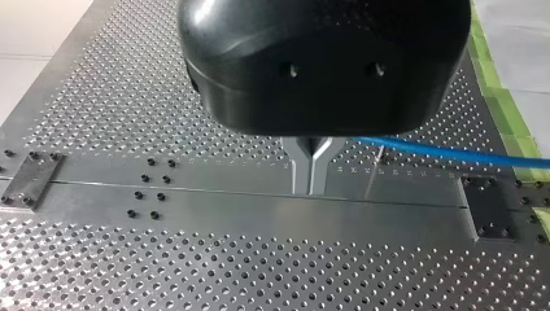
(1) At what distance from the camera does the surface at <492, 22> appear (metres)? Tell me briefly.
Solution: About 0.855 m from the camera.
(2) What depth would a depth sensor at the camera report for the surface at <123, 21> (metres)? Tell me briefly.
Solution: I'd say 0.825 m.
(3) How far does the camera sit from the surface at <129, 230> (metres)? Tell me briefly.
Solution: Close to 0.504 m.
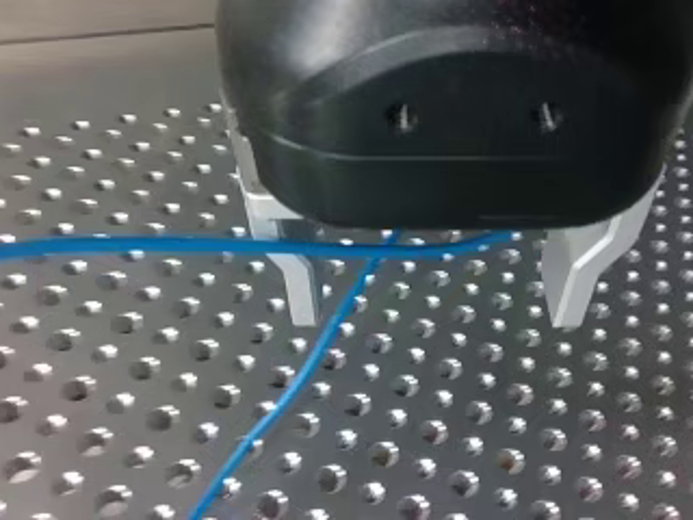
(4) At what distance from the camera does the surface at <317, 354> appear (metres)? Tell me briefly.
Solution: About 0.228 m from the camera.
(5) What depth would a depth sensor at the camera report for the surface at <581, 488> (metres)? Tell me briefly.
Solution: I'd say 0.221 m.
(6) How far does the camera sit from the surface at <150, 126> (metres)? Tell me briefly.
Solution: Close to 0.306 m.
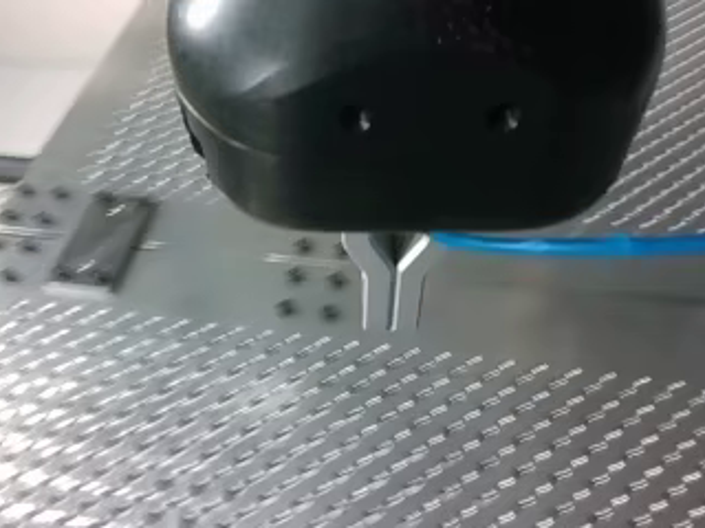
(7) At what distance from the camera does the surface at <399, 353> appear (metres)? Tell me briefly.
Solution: About 0.435 m from the camera.
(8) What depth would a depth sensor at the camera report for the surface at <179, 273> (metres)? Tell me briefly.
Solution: I'd say 0.489 m.
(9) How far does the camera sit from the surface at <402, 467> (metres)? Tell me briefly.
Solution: Close to 0.383 m.
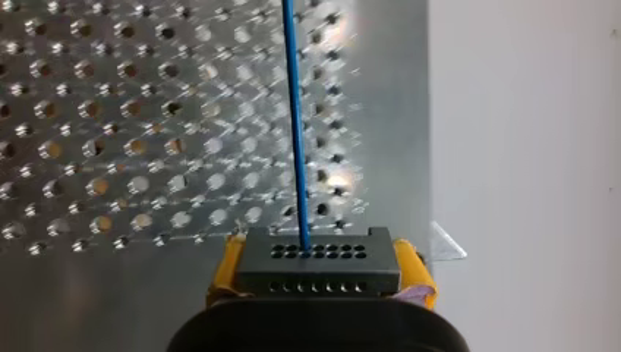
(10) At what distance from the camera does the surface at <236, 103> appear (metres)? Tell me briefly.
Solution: About 0.242 m from the camera.
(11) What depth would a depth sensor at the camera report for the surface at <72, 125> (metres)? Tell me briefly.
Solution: I'd say 0.223 m.
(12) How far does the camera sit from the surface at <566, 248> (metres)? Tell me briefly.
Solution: Close to 0.317 m.
